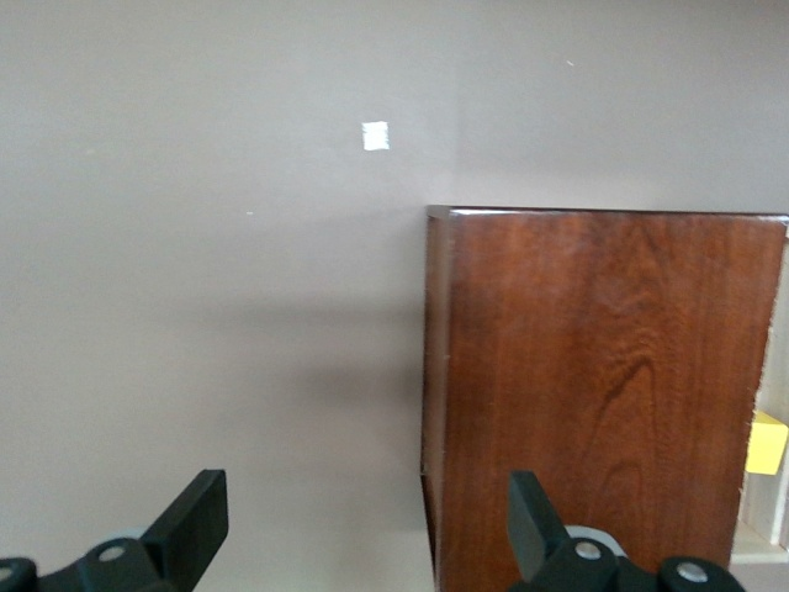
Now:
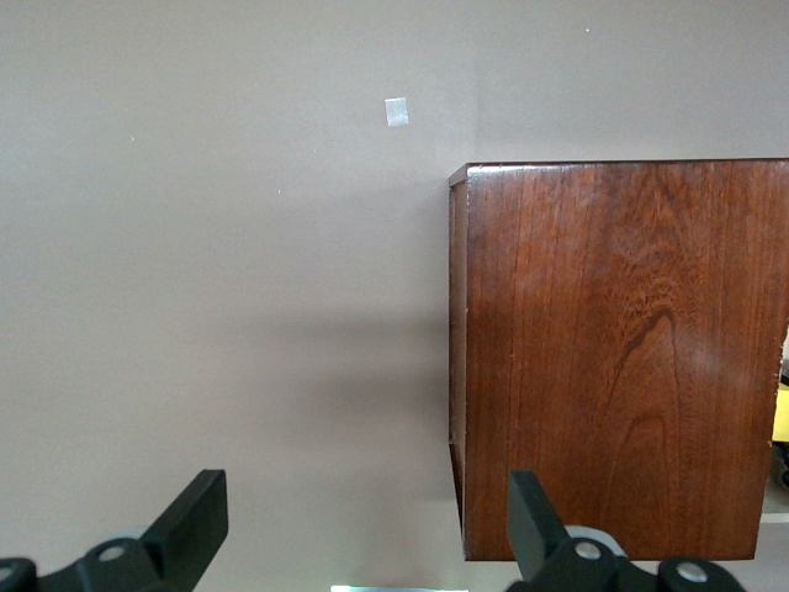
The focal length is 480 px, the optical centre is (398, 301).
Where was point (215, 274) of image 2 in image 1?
[178, 297]
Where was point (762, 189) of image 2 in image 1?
[742, 243]
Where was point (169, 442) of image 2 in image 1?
[124, 472]
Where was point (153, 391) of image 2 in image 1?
[108, 419]
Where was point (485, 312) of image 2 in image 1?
[465, 360]
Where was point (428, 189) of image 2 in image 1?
[406, 216]
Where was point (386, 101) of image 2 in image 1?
[364, 125]
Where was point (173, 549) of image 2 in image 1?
on the gripper
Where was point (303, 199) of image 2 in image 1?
[275, 221]
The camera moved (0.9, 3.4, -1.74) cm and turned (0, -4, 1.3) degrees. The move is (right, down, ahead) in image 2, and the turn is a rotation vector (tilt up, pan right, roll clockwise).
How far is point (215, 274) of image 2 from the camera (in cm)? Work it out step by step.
Same point in image 1: (178, 297)
Lens distortion: small
Without the rotation = (178, 297) rotated by (0, 4, -1.3) degrees = (217, 302)
Shift in y = 302 - 274 = 28 px
Pixels from centre = 302 - 301 = 1 px
Depth = (focal length * move down - pixels from centre * move ahead) / shift = (480 * 3.4 - 1 * (-1.74)) / 28 = (1632 - (-1.74)) / 28 = 1633.74 / 28 = 58.3 cm
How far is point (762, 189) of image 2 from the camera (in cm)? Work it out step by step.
Same point in image 1: (742, 243)
Lens distortion: small
Without the rotation = (742, 243) rotated by (0, 4, -1.3) degrees = (794, 231)
Shift in y = 231 - 189 = 42 px
Pixels from centre = 231 - 301 = -70 px
Depth = (focal length * move down - pixels from centre * move ahead) / shift = (480 * 3.4 - (-70) * (-1.74)) / 42 = (1632 - 121.8) / 42 = 1510.2 / 42 = 36.0 cm
